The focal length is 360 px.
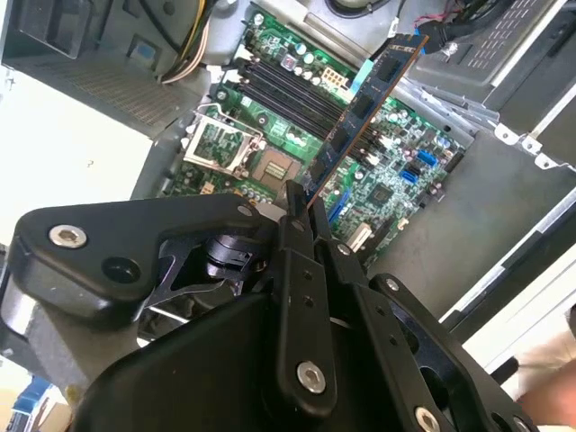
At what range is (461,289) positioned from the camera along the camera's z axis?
0.293 meters

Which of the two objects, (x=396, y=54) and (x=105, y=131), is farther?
(x=105, y=131)

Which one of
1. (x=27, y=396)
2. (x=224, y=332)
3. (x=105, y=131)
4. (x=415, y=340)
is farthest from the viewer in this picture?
(x=27, y=396)

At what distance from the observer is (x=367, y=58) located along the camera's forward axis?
1.087 feet

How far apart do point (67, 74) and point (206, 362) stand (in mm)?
228

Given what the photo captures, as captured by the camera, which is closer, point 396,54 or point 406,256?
point 396,54

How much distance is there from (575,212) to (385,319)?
20.6cm

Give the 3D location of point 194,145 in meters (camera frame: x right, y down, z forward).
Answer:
(-0.085, -0.065, 0.328)

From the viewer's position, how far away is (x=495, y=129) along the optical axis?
21.6 centimetres

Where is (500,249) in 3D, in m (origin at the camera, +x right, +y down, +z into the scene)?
(0.166, 0.027, 0.275)

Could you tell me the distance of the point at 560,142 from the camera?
0.704 ft

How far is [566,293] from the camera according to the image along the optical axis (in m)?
0.240

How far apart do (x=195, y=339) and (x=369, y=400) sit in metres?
0.037

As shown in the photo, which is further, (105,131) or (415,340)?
(105,131)

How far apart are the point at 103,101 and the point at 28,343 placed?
0.589 ft

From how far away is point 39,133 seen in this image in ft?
0.658

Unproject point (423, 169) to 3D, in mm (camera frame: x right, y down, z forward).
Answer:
(142, -48, 369)

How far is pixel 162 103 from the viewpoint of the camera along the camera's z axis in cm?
26.7

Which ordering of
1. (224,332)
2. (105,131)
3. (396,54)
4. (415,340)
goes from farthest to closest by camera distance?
1. (105,131)
2. (396,54)
3. (415,340)
4. (224,332)

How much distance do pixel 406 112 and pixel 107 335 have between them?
1.099 feet

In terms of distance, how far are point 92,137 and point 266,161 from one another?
0.595 ft

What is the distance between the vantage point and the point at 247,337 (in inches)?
2.91

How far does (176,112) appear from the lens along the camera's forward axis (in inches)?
10.50
